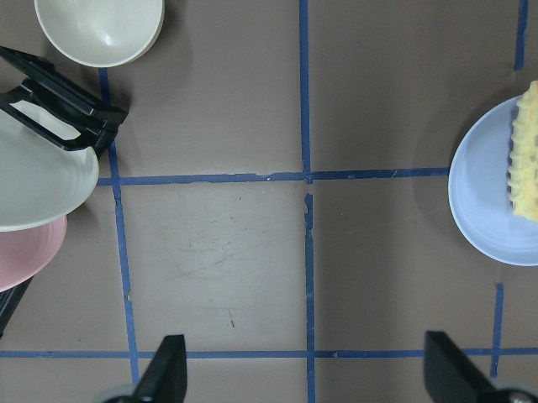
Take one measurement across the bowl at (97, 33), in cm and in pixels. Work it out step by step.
True size ~ 12.2 cm
Opposite edges: (45, 33), (158, 33)
Size in the image = 158 - 45 = 113 px
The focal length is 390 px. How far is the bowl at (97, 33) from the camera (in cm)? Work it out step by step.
Distance = focal length * true size / size in the image = 390 * 12.2 / 113 = 42.1 cm
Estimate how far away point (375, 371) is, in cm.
52.1
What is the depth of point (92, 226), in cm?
50.2
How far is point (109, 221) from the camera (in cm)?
50.0
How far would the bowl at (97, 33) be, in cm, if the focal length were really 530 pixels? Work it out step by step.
Distance = focal length * true size / size in the image = 530 * 12.2 / 113 = 57.2 cm
